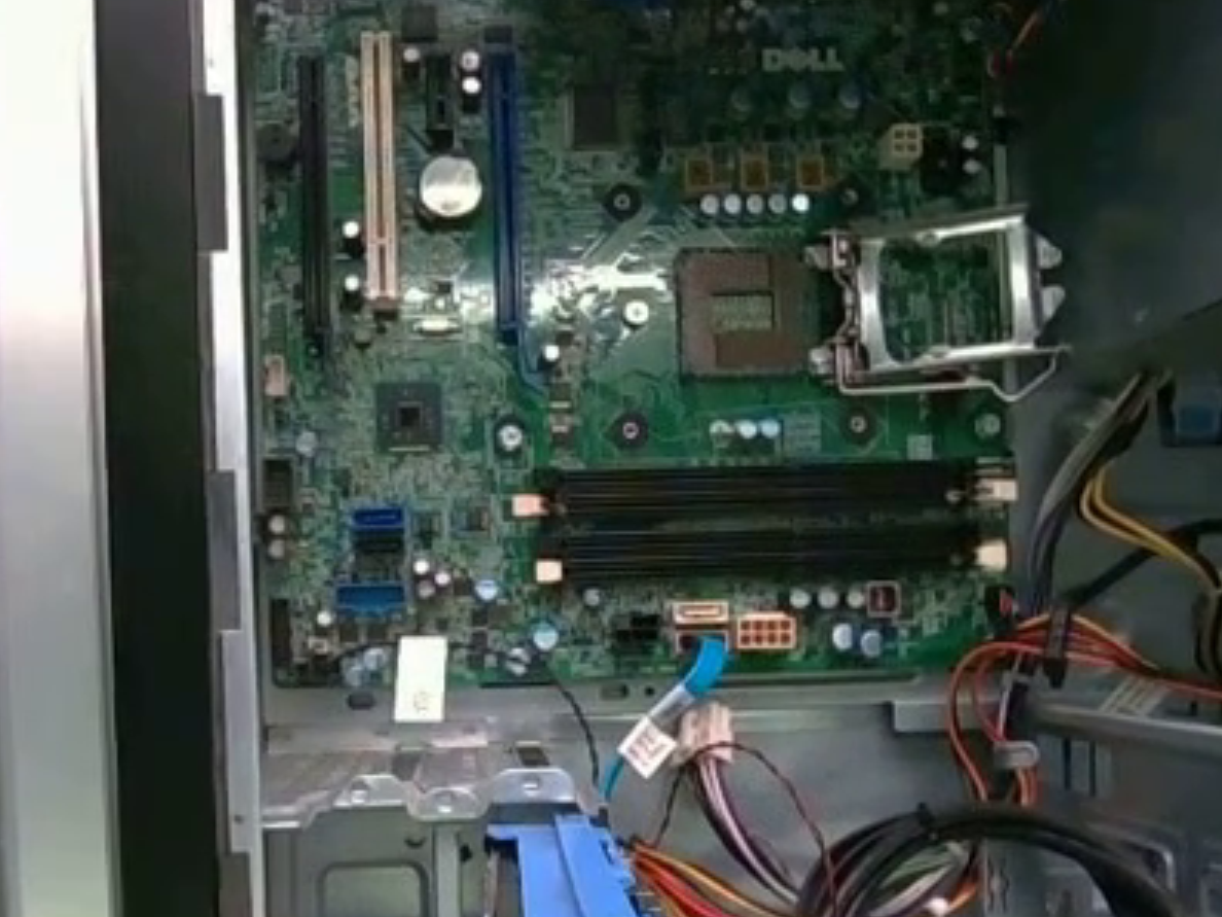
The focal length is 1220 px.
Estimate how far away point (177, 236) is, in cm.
24.1
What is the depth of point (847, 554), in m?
0.399
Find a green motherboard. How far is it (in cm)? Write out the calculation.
Pixel: (566, 446)
Edge pixels: (624, 2), (637, 678)
Size in pixels = √((637 − 624)² + (678 − 2)²) = 676 px
Actual size ≈ 22.4 cm
Depth = focal length × actual size / size in pixels = 1220 × 22.4 / 676 = 40.4 cm
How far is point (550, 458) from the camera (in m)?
0.402
